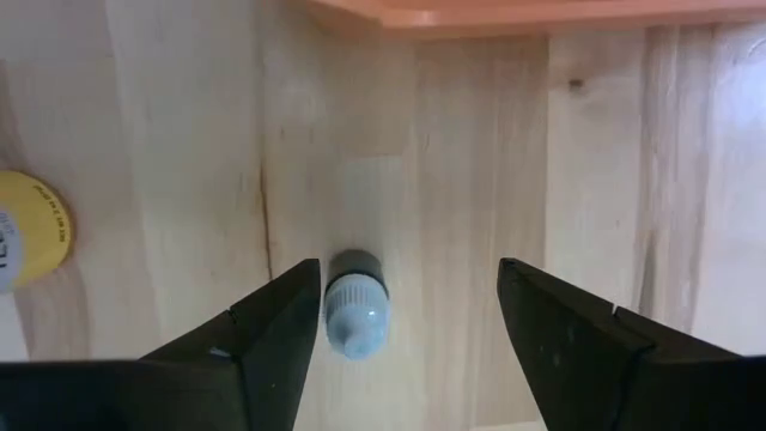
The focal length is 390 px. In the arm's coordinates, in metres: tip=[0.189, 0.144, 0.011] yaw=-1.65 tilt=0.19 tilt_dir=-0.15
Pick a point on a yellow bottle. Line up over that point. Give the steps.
Yellow bottle: at (36, 222)
Where the gripper would land: (411, 256)
Gap right in the picture ≈ -0.107 m
Gap up in the picture ≈ 0.016 m
Picture right, in the arm's axes = (cos(yaw), sin(yaw)) = (cos(-1.65), sin(-1.65)) = (-0.079, -0.997)
Picture up, in the arm's axes = (-sin(yaw), cos(yaw)) = (0.997, -0.079)
Move = gap right · picture right + gap up · picture up = -0.107 · (-0.079, -0.997) + 0.016 · (0.997, -0.079) = (0.024, 0.105) m
Target = tip + move = (0.189, 0.144) + (0.024, 0.105) = (0.213, 0.249) m
Distance to move = √(0.024² + 0.105²) = 0.108 m
Lined up before moving (within 0.02 m)? 0.108 ≥ 0.02, so no
